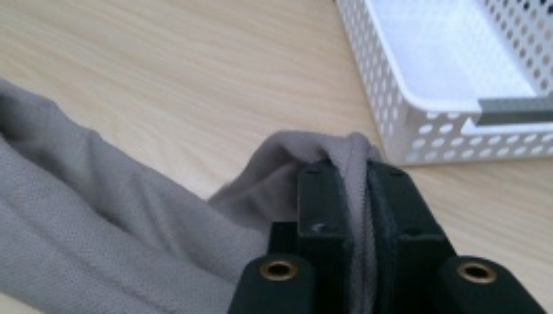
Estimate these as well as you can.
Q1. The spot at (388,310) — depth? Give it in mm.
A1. 76

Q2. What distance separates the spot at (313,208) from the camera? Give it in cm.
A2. 8.6

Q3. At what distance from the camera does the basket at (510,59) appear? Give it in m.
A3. 0.417

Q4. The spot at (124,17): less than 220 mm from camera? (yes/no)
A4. no

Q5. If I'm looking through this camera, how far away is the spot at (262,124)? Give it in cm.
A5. 35.0

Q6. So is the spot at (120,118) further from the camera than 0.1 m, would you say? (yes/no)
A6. yes

